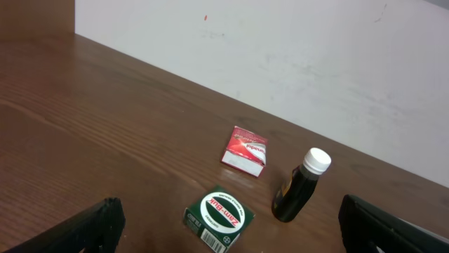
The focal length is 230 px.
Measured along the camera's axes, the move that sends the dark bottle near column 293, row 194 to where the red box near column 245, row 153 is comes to 0.06 metres to the left, 0.05 metres up and 0.07 metres forward.
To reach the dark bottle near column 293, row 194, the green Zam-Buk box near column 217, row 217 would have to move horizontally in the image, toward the right.
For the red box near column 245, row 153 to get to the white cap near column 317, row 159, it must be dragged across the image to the right.
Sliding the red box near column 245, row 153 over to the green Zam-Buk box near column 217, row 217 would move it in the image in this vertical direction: down.
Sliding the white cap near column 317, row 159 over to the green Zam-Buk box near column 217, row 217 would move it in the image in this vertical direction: down.
